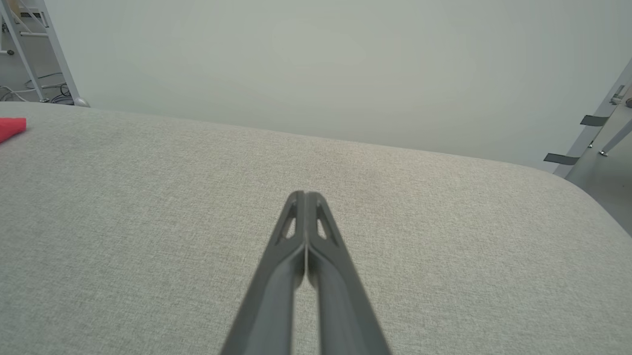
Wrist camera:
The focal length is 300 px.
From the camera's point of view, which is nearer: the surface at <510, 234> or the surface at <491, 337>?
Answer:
The surface at <491, 337>
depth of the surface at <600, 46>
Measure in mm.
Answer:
~512 mm
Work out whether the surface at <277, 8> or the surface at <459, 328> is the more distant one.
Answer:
The surface at <277, 8>
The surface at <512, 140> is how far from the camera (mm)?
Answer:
~641 mm
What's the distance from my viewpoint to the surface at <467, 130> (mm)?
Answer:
~641 mm
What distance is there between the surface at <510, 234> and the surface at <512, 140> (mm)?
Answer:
~401 mm
